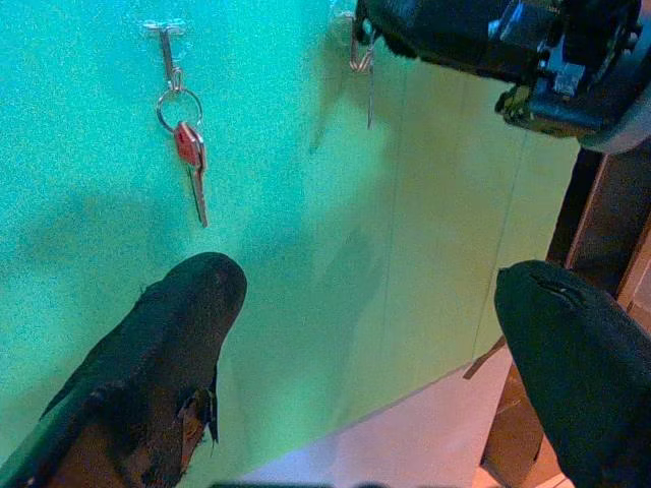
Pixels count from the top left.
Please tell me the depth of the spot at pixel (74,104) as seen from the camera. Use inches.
Its depth is about 6.2 inches.
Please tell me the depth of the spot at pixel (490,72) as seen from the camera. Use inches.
Its depth is about 5.7 inches.
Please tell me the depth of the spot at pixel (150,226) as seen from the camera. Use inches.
Its depth is about 7.6 inches.
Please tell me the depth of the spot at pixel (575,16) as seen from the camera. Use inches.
Its depth is about 5.1 inches.
